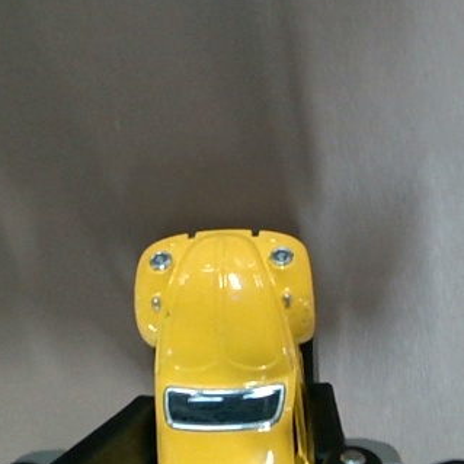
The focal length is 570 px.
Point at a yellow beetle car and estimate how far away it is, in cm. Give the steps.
Position in the image: (223, 399)
Edges: (156, 390), (303, 390)
Size in the image = 303 - 156 = 147 px
True size ≈ 3.5 cm
Depth = focal length × true size / size in the image = 570 × 3.5 / 147 = 13.6 cm
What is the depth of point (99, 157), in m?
0.153
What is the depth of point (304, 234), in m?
0.157
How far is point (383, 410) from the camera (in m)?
0.166
